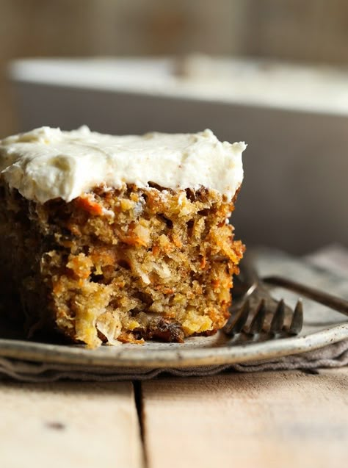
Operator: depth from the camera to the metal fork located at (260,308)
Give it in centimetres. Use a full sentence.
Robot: Seen from the camera, the metal fork located at (260,308) lies at a depth of 35.0 centimeters.
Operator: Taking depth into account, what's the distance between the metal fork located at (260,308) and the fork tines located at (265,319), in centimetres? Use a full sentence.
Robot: distance from the metal fork located at (260,308) to the fork tines located at (265,319) is roughly 0.7 centimeters
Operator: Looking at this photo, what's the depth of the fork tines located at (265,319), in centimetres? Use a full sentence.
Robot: The depth of the fork tines located at (265,319) is 35.6 centimeters.
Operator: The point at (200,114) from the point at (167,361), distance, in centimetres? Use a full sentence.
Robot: Measured in 3D, the distance from the point at (200,114) to the point at (167,361) is 18.9 centimeters.
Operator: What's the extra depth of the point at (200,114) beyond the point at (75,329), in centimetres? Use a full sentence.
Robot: The distance from the camera to the point at (200,114) exceeds that to the point at (75,329) by 13.8 centimeters.
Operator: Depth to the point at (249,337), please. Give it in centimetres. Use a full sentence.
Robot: The point at (249,337) lies at roughly 34.1 centimeters from the camera.
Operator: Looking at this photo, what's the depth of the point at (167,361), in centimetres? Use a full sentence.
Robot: The point at (167,361) is at a depth of 30.1 centimeters.
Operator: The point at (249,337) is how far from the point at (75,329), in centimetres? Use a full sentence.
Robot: The Euclidean distance from the point at (75,329) to the point at (249,337) measures 5.7 centimeters.
